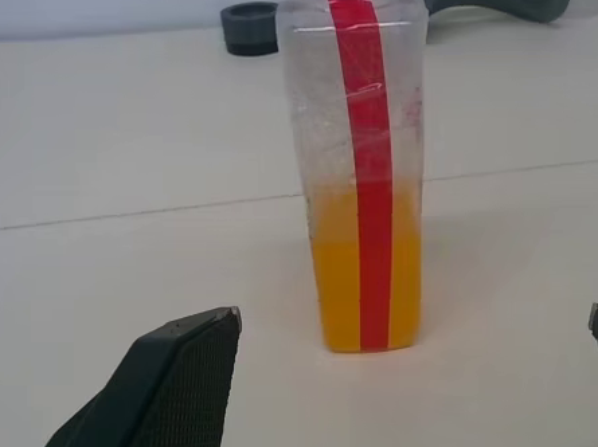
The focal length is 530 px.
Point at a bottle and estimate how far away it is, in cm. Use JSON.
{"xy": [352, 19], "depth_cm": 15.0}
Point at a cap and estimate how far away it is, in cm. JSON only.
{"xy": [247, 22], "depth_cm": 49.4}
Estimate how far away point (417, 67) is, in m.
0.160
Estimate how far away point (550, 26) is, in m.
0.556
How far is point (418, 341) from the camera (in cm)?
22.3
